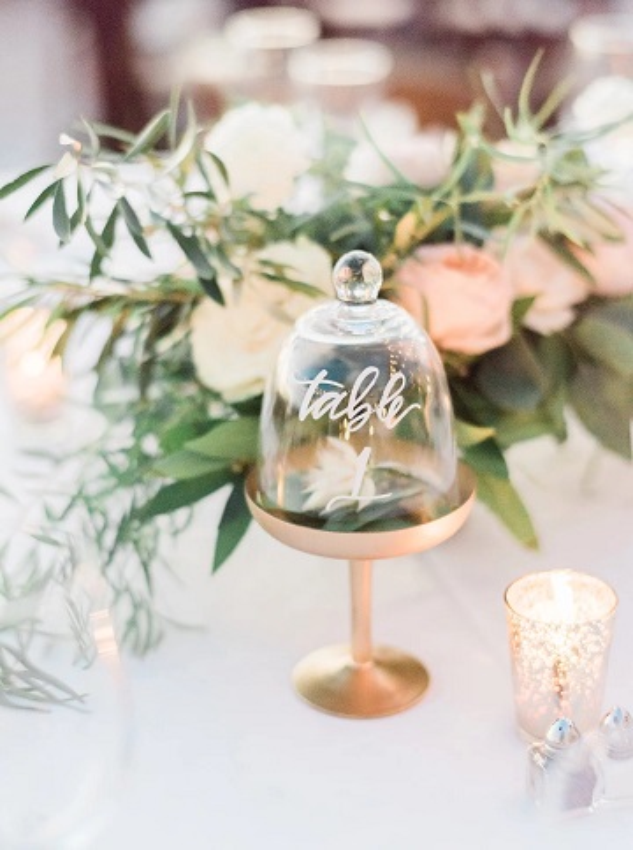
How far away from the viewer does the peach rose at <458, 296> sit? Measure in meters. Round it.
Approx. 1.04 metres.
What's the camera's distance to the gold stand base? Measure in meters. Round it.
Approx. 1.00 metres.
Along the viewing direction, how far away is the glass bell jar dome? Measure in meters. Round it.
Approx. 0.92 metres.
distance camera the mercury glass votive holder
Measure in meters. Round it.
Approx. 0.93 metres.
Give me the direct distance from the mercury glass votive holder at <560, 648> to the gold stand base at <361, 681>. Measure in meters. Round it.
Approx. 0.13 metres.
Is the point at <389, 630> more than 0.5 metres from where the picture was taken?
Yes.
